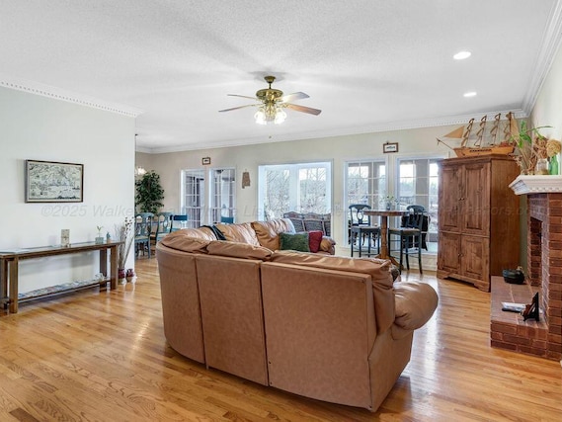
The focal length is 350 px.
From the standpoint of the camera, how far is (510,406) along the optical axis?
208cm

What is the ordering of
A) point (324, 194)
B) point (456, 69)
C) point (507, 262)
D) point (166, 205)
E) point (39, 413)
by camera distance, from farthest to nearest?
point (166, 205)
point (324, 194)
point (507, 262)
point (456, 69)
point (39, 413)

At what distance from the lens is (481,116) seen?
545cm

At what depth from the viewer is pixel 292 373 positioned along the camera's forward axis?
2.16 m

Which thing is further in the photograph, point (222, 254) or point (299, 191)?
point (299, 191)

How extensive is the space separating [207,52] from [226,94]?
128cm

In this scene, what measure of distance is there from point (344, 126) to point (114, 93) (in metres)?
3.87

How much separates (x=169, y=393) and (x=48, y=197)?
3.46 metres

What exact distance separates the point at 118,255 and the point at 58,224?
0.94 metres

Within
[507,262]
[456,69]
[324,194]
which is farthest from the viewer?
[324,194]

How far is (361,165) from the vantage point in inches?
268

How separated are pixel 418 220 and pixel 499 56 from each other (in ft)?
9.70

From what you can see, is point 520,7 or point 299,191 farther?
point 299,191

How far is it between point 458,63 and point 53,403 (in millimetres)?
4394

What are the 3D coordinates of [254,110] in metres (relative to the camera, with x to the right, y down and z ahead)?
(-0.41, -1.56, 5.41)

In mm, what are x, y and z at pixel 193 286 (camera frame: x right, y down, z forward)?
(-629, 540, 2534)

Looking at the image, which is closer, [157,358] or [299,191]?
[157,358]

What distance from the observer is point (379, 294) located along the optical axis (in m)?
1.90

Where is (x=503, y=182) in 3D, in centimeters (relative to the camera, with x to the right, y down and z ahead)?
(313, -40, 482)

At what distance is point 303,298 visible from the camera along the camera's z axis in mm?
2022

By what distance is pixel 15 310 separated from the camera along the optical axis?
3.96m

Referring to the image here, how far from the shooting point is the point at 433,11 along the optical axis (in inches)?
101

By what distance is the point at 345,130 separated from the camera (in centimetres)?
677
